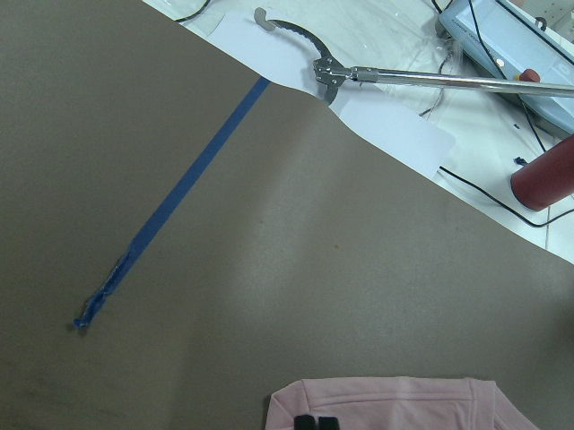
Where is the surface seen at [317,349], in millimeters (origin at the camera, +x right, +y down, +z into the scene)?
(20, 89, 279)

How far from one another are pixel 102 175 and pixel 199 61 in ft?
0.46

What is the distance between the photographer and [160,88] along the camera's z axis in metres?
0.33

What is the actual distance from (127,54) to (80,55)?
0.04m

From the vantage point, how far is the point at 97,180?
28.1 cm

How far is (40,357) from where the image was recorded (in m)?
0.23

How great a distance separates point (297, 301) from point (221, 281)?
0.06m

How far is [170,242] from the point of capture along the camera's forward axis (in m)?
0.28

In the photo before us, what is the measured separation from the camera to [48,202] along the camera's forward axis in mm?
263

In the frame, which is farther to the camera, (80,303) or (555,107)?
(555,107)

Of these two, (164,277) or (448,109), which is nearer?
(164,277)

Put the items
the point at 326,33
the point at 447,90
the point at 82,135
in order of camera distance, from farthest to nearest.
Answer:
the point at 447,90 → the point at 326,33 → the point at 82,135

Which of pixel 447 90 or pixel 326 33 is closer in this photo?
pixel 326 33

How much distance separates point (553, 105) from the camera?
2.164 ft

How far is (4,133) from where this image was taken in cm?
27.4

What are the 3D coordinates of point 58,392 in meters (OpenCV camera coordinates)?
(-0.121, 0.093, 0.220)

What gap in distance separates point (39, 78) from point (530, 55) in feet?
2.48

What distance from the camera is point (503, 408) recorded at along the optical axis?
0.31m

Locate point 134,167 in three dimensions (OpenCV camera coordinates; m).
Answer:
(-0.108, -0.035, 0.294)

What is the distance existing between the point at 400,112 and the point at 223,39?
0.25 m

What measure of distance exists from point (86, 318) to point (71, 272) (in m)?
0.03

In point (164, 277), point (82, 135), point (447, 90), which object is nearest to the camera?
point (164, 277)

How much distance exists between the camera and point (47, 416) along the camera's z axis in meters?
0.21
